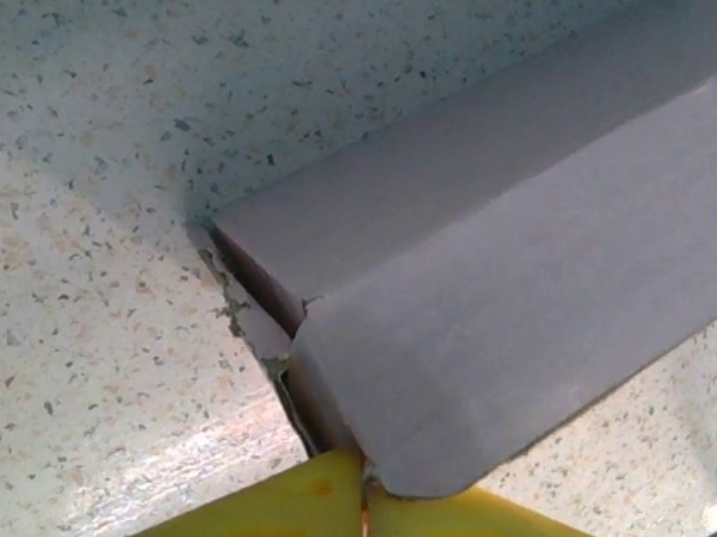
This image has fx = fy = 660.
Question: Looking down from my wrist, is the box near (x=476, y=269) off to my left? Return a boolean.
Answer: False

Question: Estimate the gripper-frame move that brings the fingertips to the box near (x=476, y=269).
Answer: Right 15 mm, then up 28 mm, then forward 15 mm

